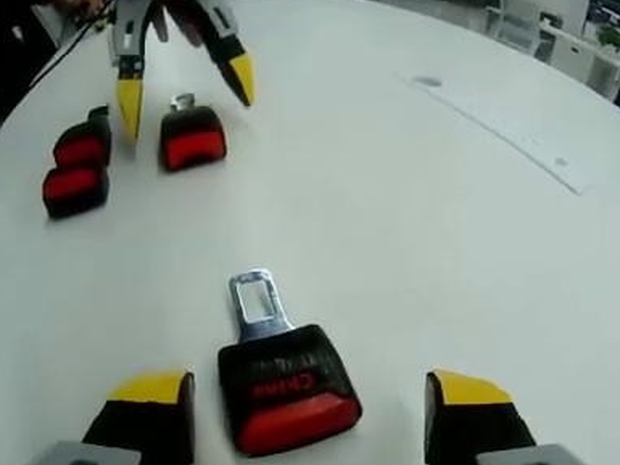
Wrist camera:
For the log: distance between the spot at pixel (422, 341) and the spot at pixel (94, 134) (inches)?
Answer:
11.3
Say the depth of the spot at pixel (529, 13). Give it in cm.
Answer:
197.0
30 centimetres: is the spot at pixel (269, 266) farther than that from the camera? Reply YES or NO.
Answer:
NO
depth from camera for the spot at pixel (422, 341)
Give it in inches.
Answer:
6.2
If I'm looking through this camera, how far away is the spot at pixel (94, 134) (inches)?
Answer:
9.4
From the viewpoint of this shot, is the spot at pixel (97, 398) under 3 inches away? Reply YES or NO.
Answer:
NO
